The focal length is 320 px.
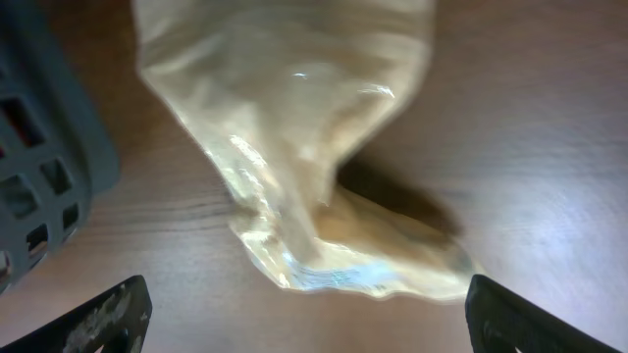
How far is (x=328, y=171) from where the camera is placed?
145 millimetres

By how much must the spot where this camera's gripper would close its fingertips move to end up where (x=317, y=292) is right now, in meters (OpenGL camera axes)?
(0.005, -0.056, -0.152)

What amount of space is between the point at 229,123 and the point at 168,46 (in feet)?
0.22

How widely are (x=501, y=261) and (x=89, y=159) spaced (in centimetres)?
26.8

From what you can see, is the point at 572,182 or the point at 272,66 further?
the point at 572,182

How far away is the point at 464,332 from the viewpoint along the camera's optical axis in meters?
0.23

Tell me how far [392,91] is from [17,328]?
0.56 metres

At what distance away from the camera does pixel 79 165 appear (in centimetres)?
19.6

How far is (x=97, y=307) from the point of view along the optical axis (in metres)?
0.07

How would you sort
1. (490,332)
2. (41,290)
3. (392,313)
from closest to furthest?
(490,332), (392,313), (41,290)

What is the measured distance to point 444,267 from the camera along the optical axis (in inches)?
6.29

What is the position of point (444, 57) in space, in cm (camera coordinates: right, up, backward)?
(6.5, 5.7, -15.3)

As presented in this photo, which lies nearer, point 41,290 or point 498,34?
point 498,34

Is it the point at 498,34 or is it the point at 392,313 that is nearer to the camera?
the point at 498,34

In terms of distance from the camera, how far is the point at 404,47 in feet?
0.44

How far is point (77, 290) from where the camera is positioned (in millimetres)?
339

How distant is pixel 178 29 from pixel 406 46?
12.0 cm

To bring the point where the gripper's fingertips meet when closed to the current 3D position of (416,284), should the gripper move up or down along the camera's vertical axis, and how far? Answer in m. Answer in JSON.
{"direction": "down", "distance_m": 0.021}

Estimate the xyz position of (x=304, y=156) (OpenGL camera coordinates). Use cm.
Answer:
(-0.3, 0.8, -13.9)

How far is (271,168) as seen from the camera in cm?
14.4

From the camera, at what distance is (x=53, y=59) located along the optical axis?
7.61 inches

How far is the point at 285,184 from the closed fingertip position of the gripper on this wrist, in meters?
0.06

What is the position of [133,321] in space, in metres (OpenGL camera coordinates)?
(-0.048, -0.040, -0.086)

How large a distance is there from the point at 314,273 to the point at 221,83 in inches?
4.35

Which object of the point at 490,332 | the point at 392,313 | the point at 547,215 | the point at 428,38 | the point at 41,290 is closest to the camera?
the point at 490,332

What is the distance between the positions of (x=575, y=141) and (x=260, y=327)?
0.27 m

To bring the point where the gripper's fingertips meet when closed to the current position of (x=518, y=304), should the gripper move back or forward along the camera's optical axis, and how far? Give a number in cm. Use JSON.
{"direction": "back", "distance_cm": 2.2}
